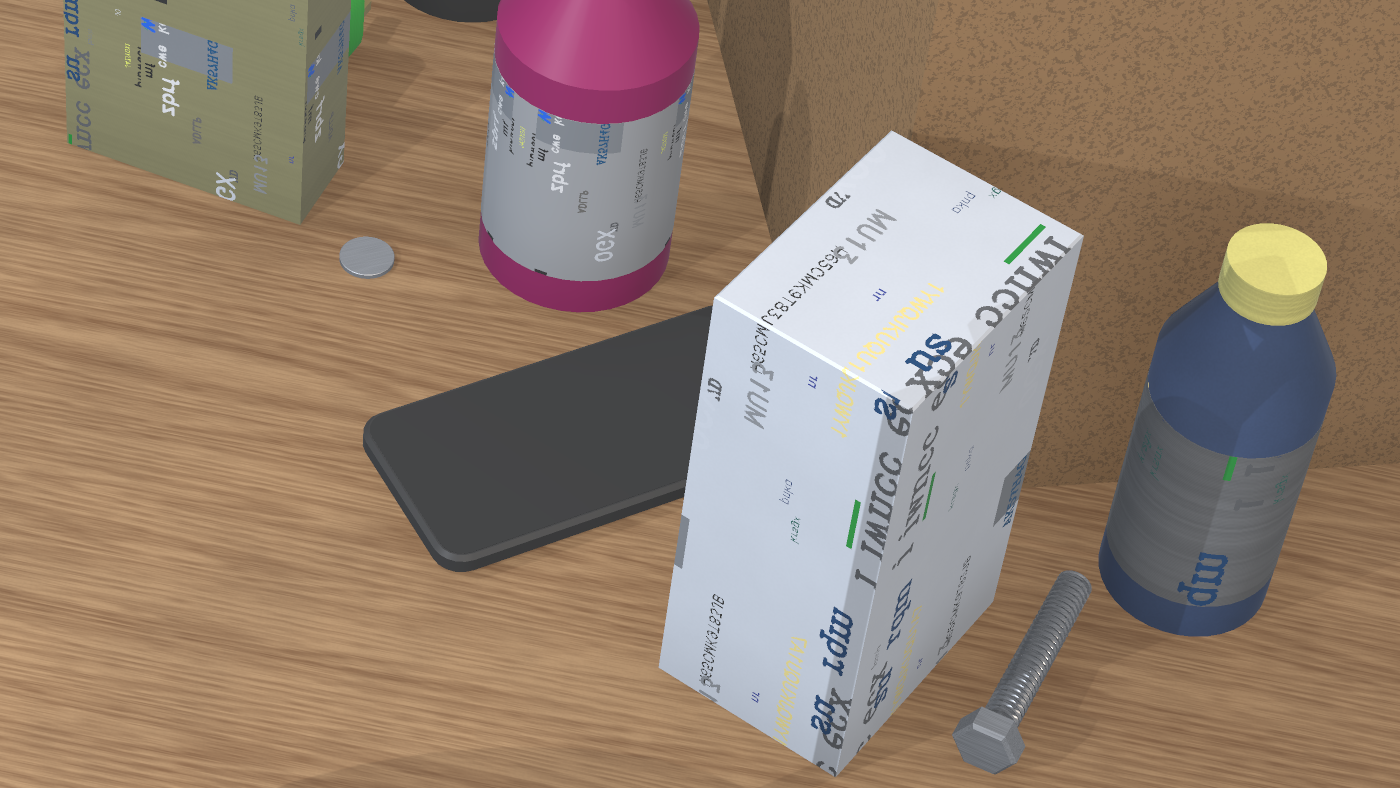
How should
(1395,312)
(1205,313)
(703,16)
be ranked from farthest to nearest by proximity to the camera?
(703,16), (1395,312), (1205,313)

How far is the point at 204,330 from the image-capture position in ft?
4.066

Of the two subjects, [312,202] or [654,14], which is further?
[312,202]

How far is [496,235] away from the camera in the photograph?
125.6cm

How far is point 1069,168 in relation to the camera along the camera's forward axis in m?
1.121

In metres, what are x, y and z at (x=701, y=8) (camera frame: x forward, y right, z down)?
(1.376, 0.001, -0.142)

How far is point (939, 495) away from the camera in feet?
3.547

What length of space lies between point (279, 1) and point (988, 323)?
0.292 meters

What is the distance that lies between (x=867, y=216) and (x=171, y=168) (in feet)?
1.027

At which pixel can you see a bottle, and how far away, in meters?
[1222, 440], 1.127 meters

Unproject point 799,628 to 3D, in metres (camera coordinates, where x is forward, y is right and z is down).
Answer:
(1.106, 0.029, 0.069)

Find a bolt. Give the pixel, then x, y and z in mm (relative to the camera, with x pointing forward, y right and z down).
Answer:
[1022, 679], at (1154, 99, 88)

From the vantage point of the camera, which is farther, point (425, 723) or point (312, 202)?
point (312, 202)

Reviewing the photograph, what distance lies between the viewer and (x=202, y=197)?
4.206 feet

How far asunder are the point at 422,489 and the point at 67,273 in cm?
15.4

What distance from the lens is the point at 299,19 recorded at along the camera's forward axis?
47.66 inches

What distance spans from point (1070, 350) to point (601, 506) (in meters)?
0.157

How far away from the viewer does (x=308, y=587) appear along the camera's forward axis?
3.834ft

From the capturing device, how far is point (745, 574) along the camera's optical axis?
43.55 inches
